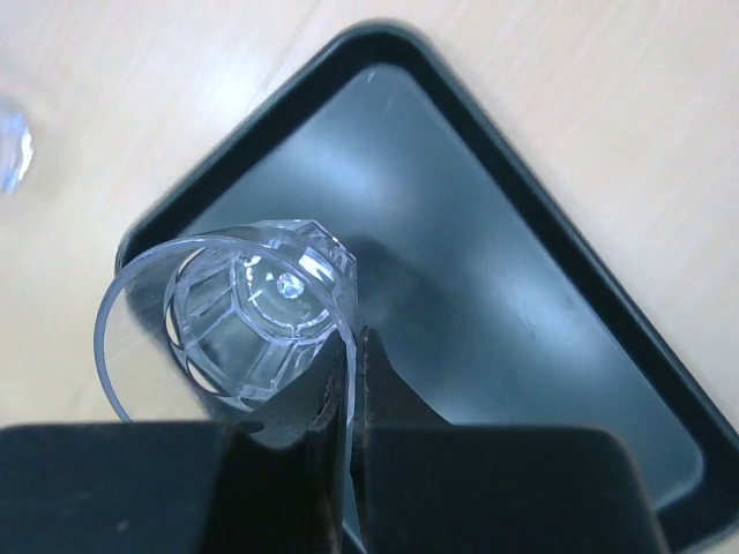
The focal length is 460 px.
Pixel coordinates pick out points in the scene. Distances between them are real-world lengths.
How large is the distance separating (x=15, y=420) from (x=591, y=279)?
42.1 cm

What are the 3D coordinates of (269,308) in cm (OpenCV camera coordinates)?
(-4.7, 1.3, 21.2)

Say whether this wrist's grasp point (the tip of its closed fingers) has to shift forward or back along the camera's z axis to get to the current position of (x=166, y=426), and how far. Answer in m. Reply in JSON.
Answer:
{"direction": "back", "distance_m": 0.115}

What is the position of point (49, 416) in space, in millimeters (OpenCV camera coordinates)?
(-244, 103, 341)

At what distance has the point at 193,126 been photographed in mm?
297

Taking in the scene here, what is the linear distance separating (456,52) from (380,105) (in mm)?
53

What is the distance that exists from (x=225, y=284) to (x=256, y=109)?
5.47 inches

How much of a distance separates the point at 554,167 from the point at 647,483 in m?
0.194

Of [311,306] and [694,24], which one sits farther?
[694,24]

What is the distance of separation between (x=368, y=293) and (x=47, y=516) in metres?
0.258

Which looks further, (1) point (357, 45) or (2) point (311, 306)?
(1) point (357, 45)

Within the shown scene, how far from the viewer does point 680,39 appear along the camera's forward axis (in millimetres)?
242

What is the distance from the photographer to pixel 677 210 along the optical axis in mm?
251

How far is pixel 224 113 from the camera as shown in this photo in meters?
0.292

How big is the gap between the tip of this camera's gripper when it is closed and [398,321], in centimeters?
13.8

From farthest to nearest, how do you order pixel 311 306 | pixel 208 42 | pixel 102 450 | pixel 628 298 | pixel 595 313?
pixel 208 42, pixel 595 313, pixel 628 298, pixel 311 306, pixel 102 450

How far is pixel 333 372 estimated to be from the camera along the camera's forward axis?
103 millimetres

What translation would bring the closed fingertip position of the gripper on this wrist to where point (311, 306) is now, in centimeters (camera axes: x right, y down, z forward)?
(-2.3, -0.7, 6.3)

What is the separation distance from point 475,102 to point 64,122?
0.280 meters

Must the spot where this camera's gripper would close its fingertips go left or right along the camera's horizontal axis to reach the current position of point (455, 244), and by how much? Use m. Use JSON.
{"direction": "right", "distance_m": 0.055}

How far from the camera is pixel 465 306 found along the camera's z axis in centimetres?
27.6

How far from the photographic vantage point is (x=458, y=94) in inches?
9.62

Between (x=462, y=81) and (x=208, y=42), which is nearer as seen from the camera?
(x=462, y=81)

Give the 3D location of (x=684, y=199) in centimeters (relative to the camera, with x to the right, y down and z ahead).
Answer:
(17.3, -4.5, 24.9)

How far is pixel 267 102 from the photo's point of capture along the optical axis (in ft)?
0.877

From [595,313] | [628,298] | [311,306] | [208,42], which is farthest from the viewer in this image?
[208,42]

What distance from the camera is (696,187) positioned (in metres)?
0.248
